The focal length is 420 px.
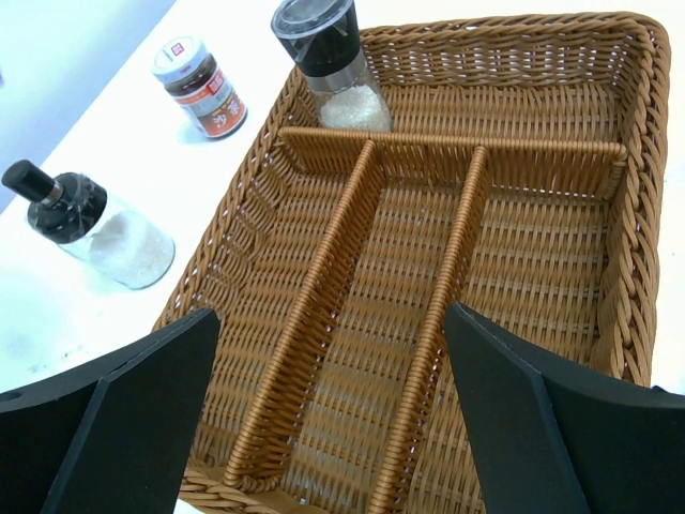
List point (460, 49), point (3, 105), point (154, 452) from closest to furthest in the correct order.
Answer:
point (154, 452)
point (460, 49)
point (3, 105)

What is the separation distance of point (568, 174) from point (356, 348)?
18.9 cm

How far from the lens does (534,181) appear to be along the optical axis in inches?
11.81

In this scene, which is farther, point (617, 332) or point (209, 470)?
point (209, 470)

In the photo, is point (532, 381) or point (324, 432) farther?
point (324, 432)

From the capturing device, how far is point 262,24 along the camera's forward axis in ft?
1.884

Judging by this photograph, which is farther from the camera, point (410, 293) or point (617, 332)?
point (410, 293)

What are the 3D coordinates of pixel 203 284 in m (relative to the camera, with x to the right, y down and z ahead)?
(-0.107, 0.018, 0.320)

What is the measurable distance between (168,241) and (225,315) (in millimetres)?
121

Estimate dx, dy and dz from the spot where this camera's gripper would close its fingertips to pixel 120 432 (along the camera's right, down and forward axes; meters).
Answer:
(-0.040, 0.015, -0.066)

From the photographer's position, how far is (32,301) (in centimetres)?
45.4

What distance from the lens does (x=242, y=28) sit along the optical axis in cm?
58.7

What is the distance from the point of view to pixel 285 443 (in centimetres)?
27.6

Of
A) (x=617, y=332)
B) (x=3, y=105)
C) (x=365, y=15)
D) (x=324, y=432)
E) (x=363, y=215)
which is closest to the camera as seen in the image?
(x=617, y=332)

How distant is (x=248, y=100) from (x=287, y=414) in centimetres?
37.7

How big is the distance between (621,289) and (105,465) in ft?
0.765

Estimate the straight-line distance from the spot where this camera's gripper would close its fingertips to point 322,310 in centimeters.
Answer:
14.7

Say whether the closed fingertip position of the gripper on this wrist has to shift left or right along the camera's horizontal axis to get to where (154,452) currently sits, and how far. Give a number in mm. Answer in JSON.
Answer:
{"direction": "left", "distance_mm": 40}

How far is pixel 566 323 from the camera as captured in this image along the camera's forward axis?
263mm

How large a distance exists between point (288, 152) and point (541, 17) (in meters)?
0.230

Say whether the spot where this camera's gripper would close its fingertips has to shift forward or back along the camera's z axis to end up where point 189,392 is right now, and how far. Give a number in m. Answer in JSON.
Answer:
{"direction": "back", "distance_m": 0.028}

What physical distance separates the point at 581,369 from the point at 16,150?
773 millimetres

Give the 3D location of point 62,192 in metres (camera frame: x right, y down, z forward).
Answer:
(-0.221, -0.054, 0.327)

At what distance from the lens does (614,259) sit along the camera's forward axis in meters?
0.241

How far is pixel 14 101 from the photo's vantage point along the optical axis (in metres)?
0.599

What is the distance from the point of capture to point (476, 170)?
0.279 meters

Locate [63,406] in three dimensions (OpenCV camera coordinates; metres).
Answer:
(-0.046, 0.024, 0.068)
